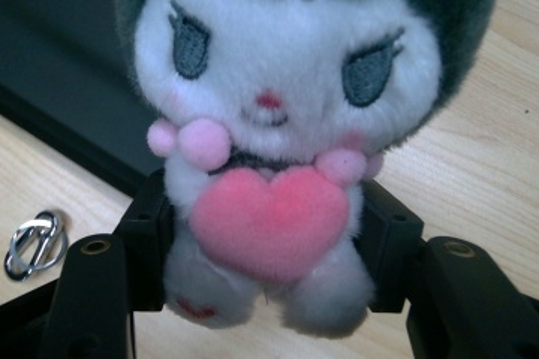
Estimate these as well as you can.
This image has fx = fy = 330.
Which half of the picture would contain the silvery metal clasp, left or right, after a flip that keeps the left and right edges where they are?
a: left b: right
a
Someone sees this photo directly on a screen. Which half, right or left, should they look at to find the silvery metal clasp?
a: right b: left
b
